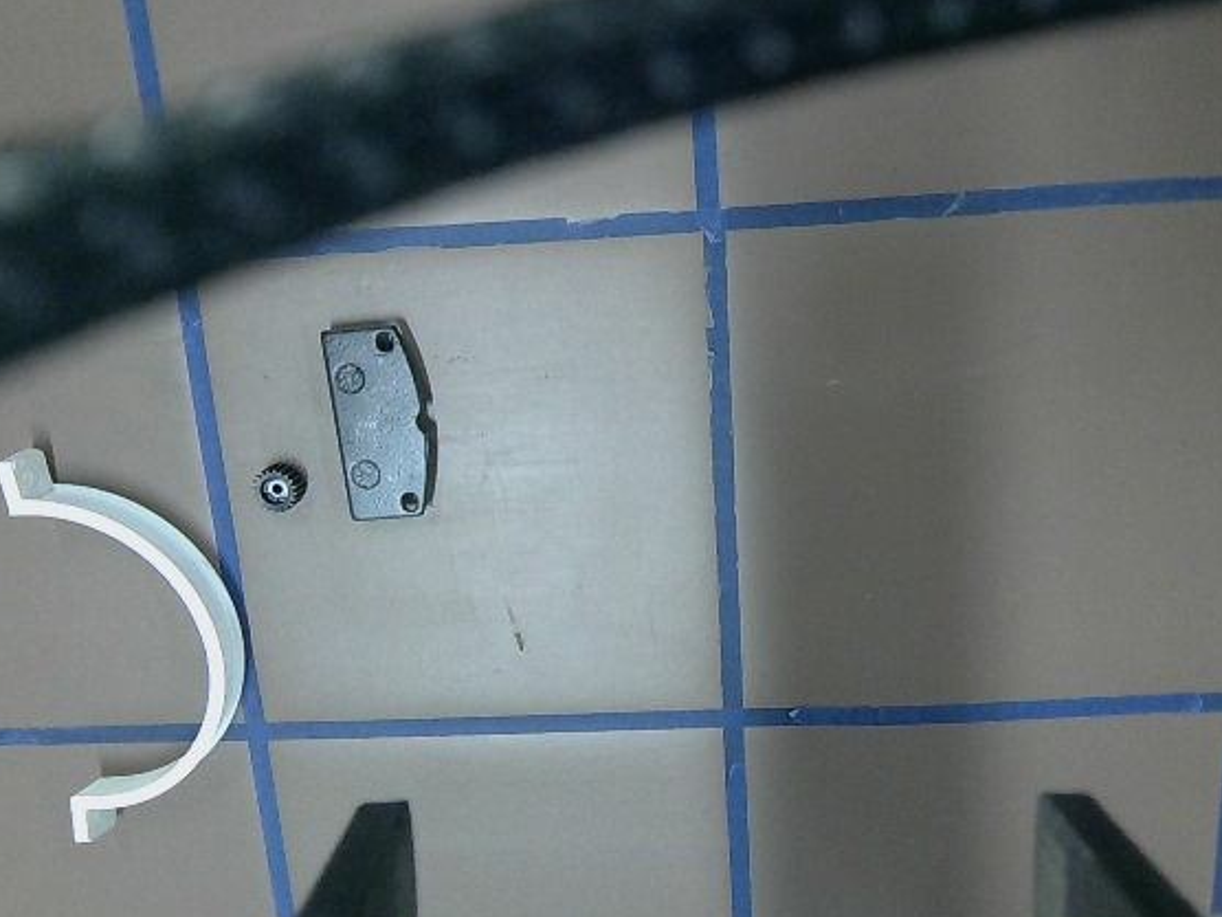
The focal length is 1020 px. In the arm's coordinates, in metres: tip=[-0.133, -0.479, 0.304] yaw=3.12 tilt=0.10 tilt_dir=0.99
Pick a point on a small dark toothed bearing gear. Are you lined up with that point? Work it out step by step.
Small dark toothed bearing gear: pixel (278, 482)
Spot straight below the gripper: (706, 441)
Error right in the image ≈ -0.201 m
Error up in the image ≈ -0.015 m
Image right, in the arm's axes = (cos(yaw), sin(yaw)) = (cos(3.12), sin(3.12)) = (-1.000, 0.022)
Image up, in the arm's axes = (-sin(yaw), cos(yaw)) = (-0.022, -1.000)
Move = error right × image right + error up × image up = -0.201 × (-1.000, 0.022) + (-0.015) × (-0.022, -1.000) = (0.201, 0.011) m
Goal = tip + move = (-0.133, -0.479) + (0.201, 0.011) = (0.068, -0.468) m
Length of the move = √(0.201² + 0.011²) = 0.201 m
Lined up (within 0.02 m)? 0.201 ≥ 0.02, so no
